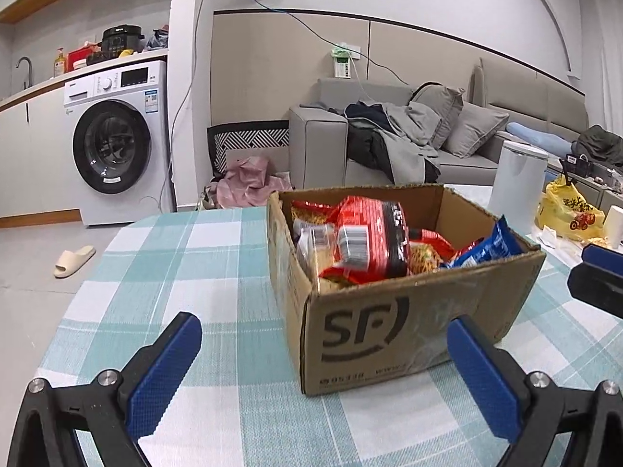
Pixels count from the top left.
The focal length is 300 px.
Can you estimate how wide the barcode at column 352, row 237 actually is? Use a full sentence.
A gripper closing on the barcode at column 352, row 237 needs an opening of about 21 millimetres.

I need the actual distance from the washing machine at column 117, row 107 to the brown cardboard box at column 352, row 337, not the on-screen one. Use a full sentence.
Measured in 3D, the distance from the washing machine at column 117, row 107 to the brown cardboard box at column 352, row 337 is 1827 millimetres.

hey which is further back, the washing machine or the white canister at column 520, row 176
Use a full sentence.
In terms of distance to the camera, between the washing machine and the white canister at column 520, row 176 the larger belongs to the washing machine.

